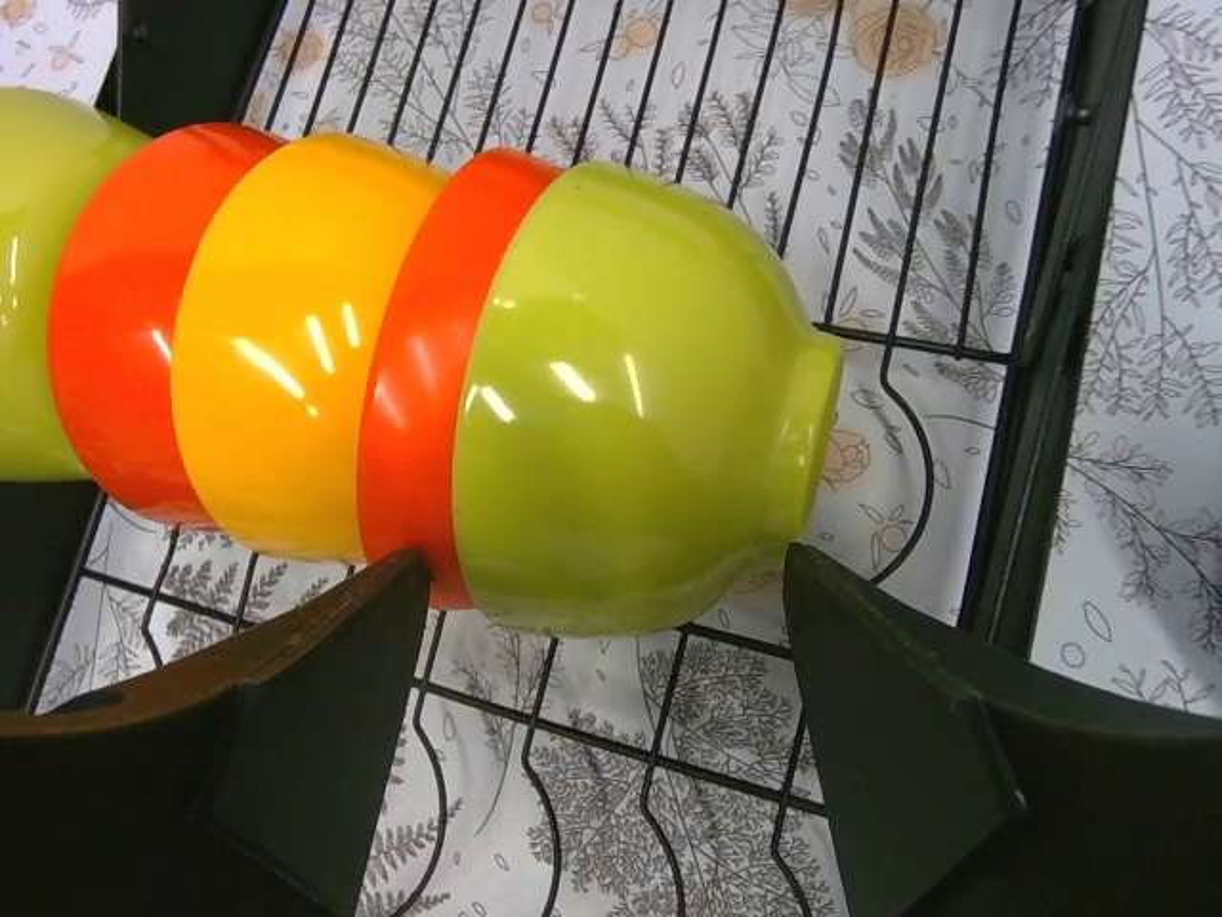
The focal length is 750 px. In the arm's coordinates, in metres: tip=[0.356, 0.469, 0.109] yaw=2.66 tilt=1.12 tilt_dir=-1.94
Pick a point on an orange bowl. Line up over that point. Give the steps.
Orange bowl: at (128, 253)
Going straight down, the gripper lands at: (604, 563)
Offset right in the image ~ -0.096 m
Offset up in the image ~ 0.064 m
Image right, in the arm's axes = (cos(yaw), sin(yaw)) = (cos(2.66), sin(2.66)) = (-0.886, 0.463)
Image up, in the arm's axes = (-sin(yaw), cos(yaw)) = (-0.463, -0.886)
Move = offset right * image right + offset up * image up = -0.096 * (-0.886, 0.463) + 0.064 * (-0.463, -0.886) = (0.055, -0.101) m
New position = tip + move = (0.356, 0.469) + (0.055, -0.101) = (0.411, 0.368) m
Distance to move = sqrt(0.055**2 + (-0.101)**2) = 0.115 m
Lined up before the move (within 0.02 m)? 0.115 >= 0.02, so no
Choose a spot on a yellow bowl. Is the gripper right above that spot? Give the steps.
Yellow bowl: at (294, 268)
Going straight down, the gripper lands at: (604, 563)
Offset right in the image ~ -0.056 m
Offset up in the image ~ 0.056 m
Image right, in the arm's axes = (cos(yaw), sin(yaw)) = (cos(2.66), sin(2.66)) = (-0.886, 0.463)
Image up, in the arm's axes = (-sin(yaw), cos(yaw)) = (-0.463, -0.886)
Move = offset right * image right + offset up * image up = -0.056 * (-0.886, 0.463) + 0.056 * (-0.463, -0.886) = (0.024, -0.076) m
New position = tip + move = (0.356, 0.469) + (0.024, -0.076) = (0.380, 0.393) m
Distance to move = sqrt(0.024**2 + (-0.076)**2) = 0.080 m
Lined up (within 0.02 m)? 0.080 >= 0.02, so no
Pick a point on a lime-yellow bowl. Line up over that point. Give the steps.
Lime-yellow bowl: at (652, 386)
Going straight down, the gripper lands at: (604, 563)
Offset right in the image ~ 0.015 m
Offset up in the image ~ 0.028 m
Image right, in the arm's axes = (cos(yaw), sin(yaw)) = (cos(2.66), sin(2.66)) = (-0.886, 0.463)
Image up, in the arm's axes = (-sin(yaw), cos(yaw)) = (-0.463, -0.886)
Move = offset right * image right + offset up * image up = 0.015 * (-0.886, 0.463) + 0.028 * (-0.463, -0.886) = (-0.026, -0.018) m
New position = tip + move = (0.356, 0.469) + (-0.026, -0.018) = (0.330, 0.451) m
Distance to move = sqrt((-0.026)**2 + (-0.018)**2) = 0.032 m
Lined up before the move (within 0.02 m)? 0.032 >= 0.02, so no
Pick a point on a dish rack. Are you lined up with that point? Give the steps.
Dish rack: at (188, 62)
Going straight down, the gripper lands at: (604, 563)
Offset right in the image ~ -0.157 m
Offset up in the image ~ 0.179 m
Image right, in the arm's axes = (cos(yaw), sin(yaw)) = (cos(2.66), sin(2.66)) = (-0.886, 0.463)
Image up, in the arm's axes = (-sin(yaw), cos(yaw)) = (-0.463, -0.886)
Move = offset right * image right + offset up * image up = -0.157 * (-0.886, 0.463) + 0.179 * (-0.463, -0.886) = (0.056, -0.231) m
New position = tip + move = (0.356, 0.469) + (0.056, -0.231) = (0.412, 0.238) m
Distance to move = sqrt(0.056**2 + (-0.231)**2) = 0.238 m
Lined up (within 0.02 m)? 0.238 >= 0.02, so no
